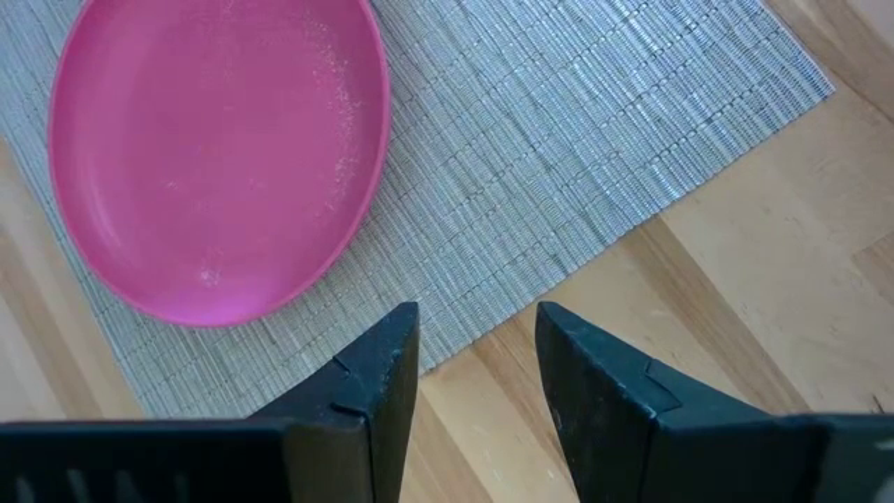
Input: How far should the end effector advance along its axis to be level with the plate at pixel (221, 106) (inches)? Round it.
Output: 6 in.
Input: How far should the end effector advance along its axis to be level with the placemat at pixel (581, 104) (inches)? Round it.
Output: 4 in.
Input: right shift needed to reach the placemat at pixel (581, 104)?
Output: Yes.
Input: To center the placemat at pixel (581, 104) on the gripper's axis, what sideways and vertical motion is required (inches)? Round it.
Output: 2 in to the right, then 2 in up.
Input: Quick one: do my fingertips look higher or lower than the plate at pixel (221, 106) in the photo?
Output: Lower.
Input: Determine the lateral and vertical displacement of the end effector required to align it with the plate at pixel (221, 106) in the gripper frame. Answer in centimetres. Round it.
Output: 13 cm to the left, then 4 cm up.
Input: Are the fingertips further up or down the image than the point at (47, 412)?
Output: Up.
